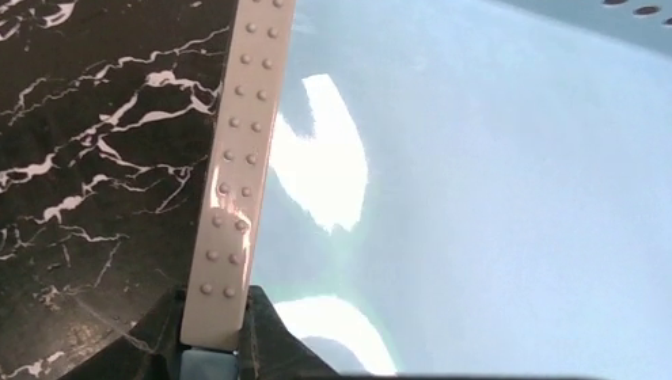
How far off is point (602,102) from whoever took this picture? A rough figure will do. Point (602,102) is at a depth of 24 cm.
Estimate depth: the white dotted strip at (236,206). A rough figure will do. Looking through the camera, the white dotted strip at (236,206) is about 11 cm away.
Along the viewing direction, how far away is point (393,287)? A rough figure will do. In camera coordinates, point (393,287) has a depth of 20 cm.
How far away from the viewer does point (116,11) sit? A rough figure will do. Point (116,11) sits 42 cm from the camera.
How far do you reckon the white dotted strip at (236,206) is from point (393,287)? A rough figure will do. The segment joining the white dotted strip at (236,206) and point (393,287) has a length of 10 cm.
